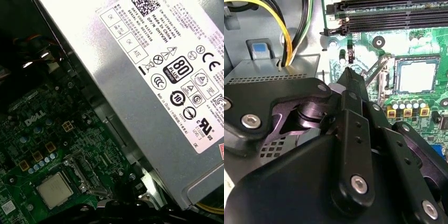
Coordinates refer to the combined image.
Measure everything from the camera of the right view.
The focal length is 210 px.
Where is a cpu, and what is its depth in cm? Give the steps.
Location: (417, 75)
Edges: (396, 77), (435, 74)
Apparent span = √((435 − 396)² + (77 − 74)²) = 39 px
True span ≈ 3.8 cm
Depth = focal length × true span ÷ apparent span = 210 × 3.8 ÷ 39 = 20.5 cm
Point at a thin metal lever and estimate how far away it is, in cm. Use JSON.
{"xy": [375, 70], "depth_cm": 21.3}
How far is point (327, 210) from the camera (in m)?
0.061
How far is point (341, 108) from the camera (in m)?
0.108
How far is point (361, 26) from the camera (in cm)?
18.5
